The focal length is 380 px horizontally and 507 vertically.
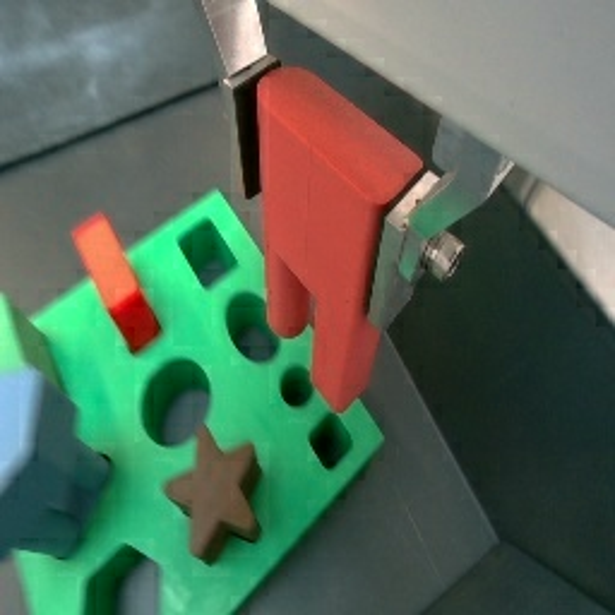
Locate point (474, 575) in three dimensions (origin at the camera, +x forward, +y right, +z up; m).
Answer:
(0.278, 0.130, -0.150)

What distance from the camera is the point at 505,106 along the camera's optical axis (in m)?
0.06

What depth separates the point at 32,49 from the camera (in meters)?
0.42

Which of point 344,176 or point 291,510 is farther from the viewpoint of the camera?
point 291,510

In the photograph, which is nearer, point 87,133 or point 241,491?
point 241,491

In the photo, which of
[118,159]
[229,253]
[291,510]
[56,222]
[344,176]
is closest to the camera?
[344,176]

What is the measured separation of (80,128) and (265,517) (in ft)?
1.34

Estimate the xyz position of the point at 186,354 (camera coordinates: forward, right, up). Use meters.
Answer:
(0.294, -0.090, -0.028)

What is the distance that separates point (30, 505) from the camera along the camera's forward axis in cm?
18.3

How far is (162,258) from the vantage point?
32.8 cm

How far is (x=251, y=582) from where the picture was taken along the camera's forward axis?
0.24 meters

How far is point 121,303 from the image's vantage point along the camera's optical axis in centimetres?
25.4

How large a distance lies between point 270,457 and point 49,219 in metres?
0.32

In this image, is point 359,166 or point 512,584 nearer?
point 359,166

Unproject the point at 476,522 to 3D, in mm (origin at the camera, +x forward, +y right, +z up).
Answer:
(299, 142, -130)

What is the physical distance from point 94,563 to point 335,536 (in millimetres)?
168

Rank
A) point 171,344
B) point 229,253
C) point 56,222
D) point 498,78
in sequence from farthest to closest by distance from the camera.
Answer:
point 56,222, point 229,253, point 171,344, point 498,78

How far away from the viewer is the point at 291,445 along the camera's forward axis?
270 millimetres

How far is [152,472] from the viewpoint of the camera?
260mm

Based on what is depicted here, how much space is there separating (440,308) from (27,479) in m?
0.28

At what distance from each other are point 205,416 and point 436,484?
0.20 m

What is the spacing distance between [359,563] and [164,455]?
15.8 centimetres

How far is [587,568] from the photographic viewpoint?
0.787ft
